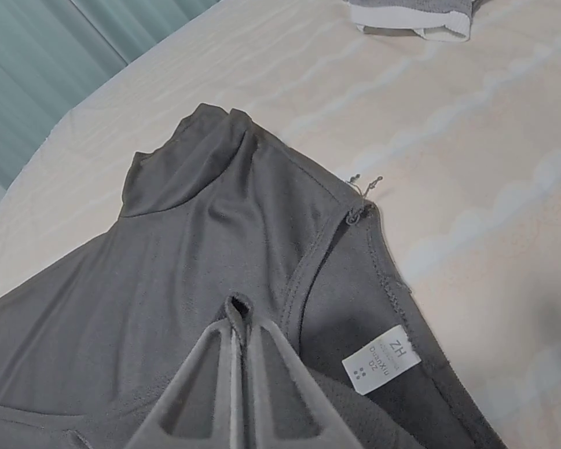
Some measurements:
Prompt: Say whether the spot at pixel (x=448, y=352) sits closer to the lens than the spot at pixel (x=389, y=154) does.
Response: yep

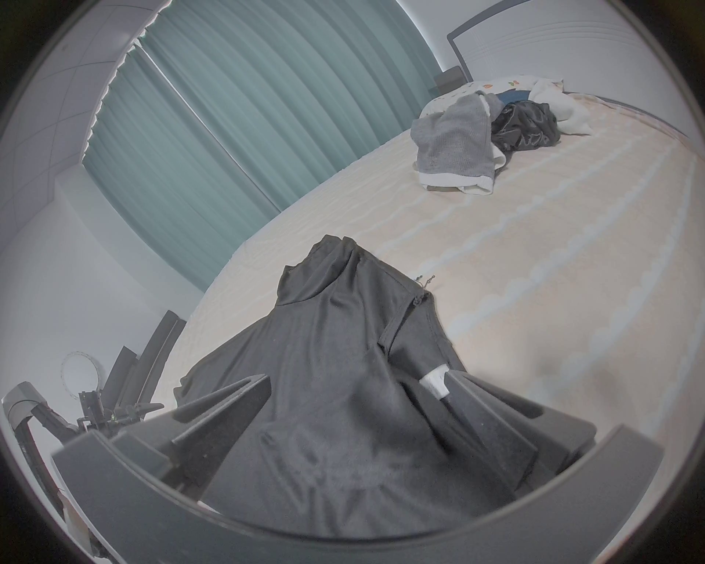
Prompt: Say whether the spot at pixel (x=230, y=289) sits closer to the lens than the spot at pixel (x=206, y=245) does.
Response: yep

